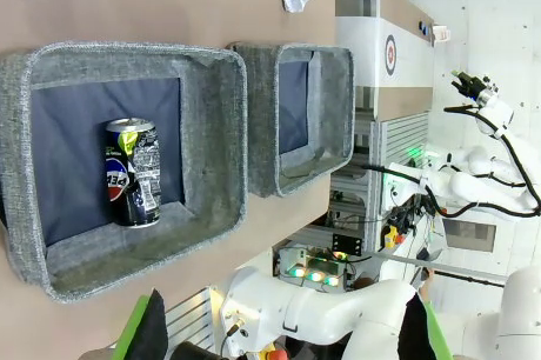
Would the can at (132, 172) make it through a 4 cm-wide passage? Write 1 for yes and 0 for no. Answer: 0
how long is the can at (132, 172) actually, not in the image Answer: 11.4 cm.
